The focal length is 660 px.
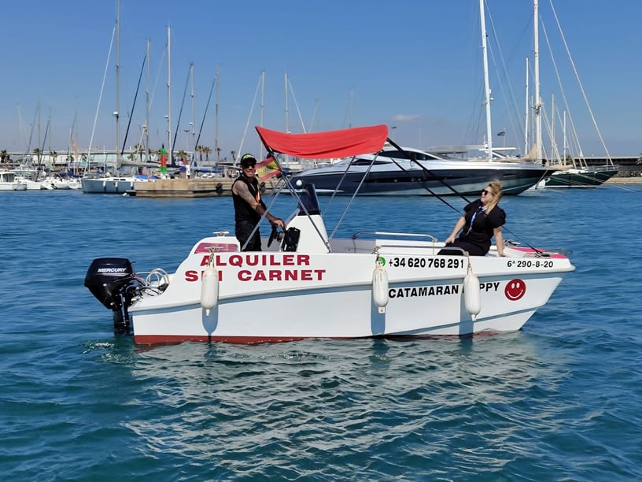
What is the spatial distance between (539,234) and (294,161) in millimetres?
53445

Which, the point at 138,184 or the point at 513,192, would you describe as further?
the point at 138,184

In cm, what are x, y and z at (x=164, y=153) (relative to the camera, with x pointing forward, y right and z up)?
(6206, -1474, 821)

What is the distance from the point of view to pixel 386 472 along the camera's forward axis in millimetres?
4906

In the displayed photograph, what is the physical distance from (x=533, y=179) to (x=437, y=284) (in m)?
37.3

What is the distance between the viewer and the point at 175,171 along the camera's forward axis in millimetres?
68750

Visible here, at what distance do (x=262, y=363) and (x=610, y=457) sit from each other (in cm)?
358

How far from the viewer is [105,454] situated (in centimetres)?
519

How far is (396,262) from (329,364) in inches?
55.4

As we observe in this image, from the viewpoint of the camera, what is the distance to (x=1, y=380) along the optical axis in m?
6.84

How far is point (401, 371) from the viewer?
7.02 meters

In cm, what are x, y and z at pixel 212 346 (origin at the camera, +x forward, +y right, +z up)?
(761, -126, -122)

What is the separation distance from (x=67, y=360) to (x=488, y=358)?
15.8 ft

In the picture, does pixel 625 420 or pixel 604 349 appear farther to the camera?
pixel 604 349

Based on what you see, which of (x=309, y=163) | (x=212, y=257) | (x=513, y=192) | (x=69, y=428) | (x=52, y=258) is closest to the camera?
(x=69, y=428)

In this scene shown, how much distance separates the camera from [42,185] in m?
73.3

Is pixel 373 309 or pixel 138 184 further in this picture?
pixel 138 184

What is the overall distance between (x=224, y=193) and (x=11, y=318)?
4692 centimetres

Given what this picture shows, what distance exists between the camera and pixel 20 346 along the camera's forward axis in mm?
8109

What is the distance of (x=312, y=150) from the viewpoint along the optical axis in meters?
7.60

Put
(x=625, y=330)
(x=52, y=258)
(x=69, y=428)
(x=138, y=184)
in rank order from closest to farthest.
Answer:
(x=69, y=428) → (x=625, y=330) → (x=52, y=258) → (x=138, y=184)

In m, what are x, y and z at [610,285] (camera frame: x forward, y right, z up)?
(12.23, 5.40, -0.83)

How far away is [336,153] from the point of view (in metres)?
7.46
